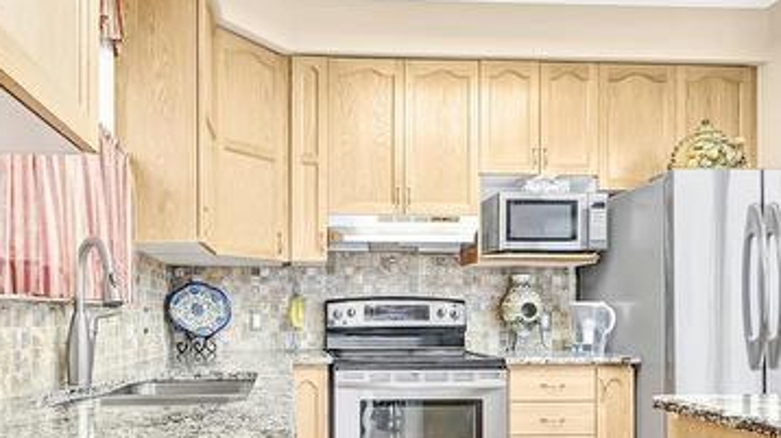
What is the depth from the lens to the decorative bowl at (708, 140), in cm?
320.1
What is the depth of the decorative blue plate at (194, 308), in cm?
345.3
